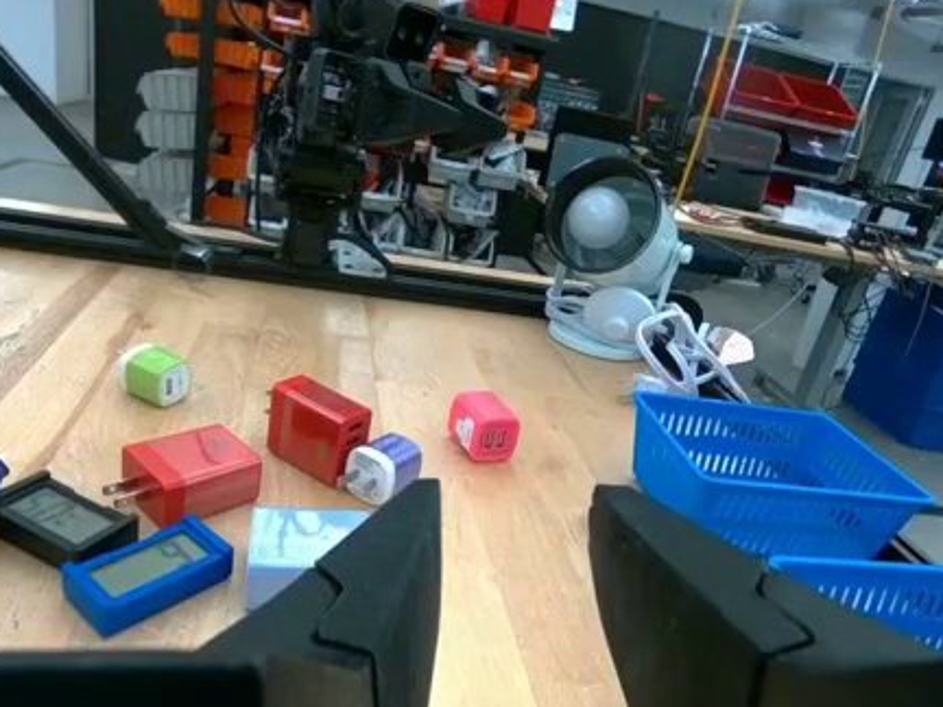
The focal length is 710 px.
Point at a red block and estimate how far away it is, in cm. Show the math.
Position in the image: (188, 470)
Opposite edges: (124, 490), (260, 458)
Size in pixels = √((260 − 124)² + (490 − 458)²) = 140 px
Real size ≈ 6.8 cm
Distance = focal length × real size ÷ size in pixels = 710 × 6.8 ÷ 140 = 34.5 cm
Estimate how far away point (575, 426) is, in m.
0.54
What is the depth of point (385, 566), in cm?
7.4
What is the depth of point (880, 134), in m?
4.47
